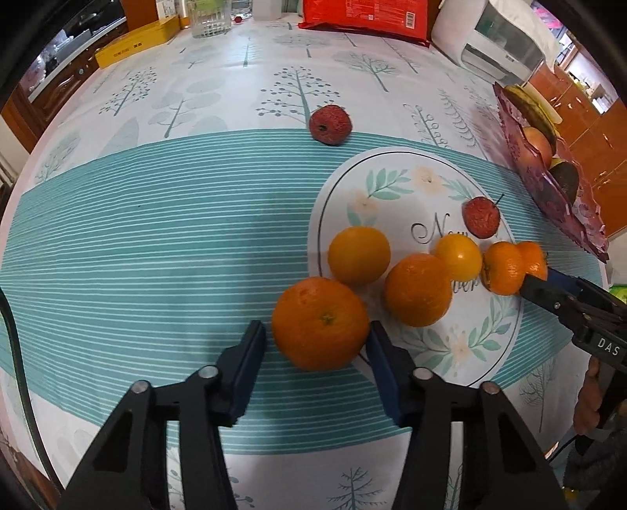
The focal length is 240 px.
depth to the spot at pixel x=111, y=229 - 13cm
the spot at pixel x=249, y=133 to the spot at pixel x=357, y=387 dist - 20cm
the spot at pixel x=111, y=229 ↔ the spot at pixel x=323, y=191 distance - 16cm
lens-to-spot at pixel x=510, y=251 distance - 13cm
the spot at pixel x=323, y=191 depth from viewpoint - 16cm
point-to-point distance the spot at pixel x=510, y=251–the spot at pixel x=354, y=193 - 12cm
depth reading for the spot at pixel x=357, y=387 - 12cm
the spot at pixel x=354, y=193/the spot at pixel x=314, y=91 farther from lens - The spot at pixel x=314, y=91
